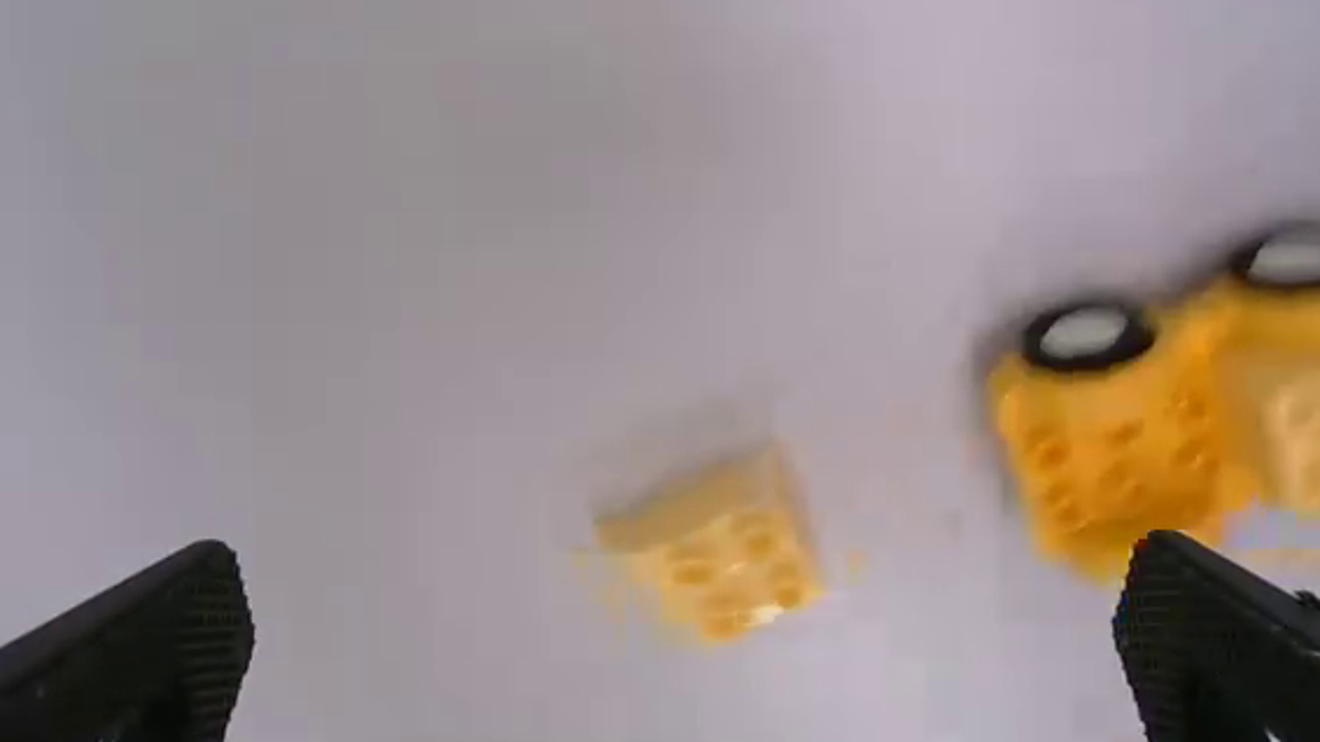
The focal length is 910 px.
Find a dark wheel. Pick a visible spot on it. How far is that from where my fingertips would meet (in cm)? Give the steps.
Where the fingertips would meet: at (687, 589), depth ≈ 9.5 cm
Dark wheel: at (1085, 337), depth ≈ 19.8 cm
Ahead = object depth − fingertip depth = 19.8 − 9.5 = 10.3 cm
Right of the fingertips ≈ 8.8 cm
Down from the fingertips ≈ -1.7 cm
Straight-line distance = √(ahead² + right² + down²) = √(10.3² + 8.8² + (-1.7)²) = 13.7 cm
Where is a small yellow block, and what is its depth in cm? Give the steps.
Pixel: (717, 542)
Edges: (647, 587), (804, 515)
Span in the image = √((804 − 647)² + (587 − 515)²) = 173 px
True span ≈ 4.0 cm
Depth = focal length × true span / span in the image = 910 × 4.0 / 173 = 21.0 cm
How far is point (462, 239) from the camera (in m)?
0.205
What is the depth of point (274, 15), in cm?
18.9
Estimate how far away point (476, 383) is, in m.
0.217
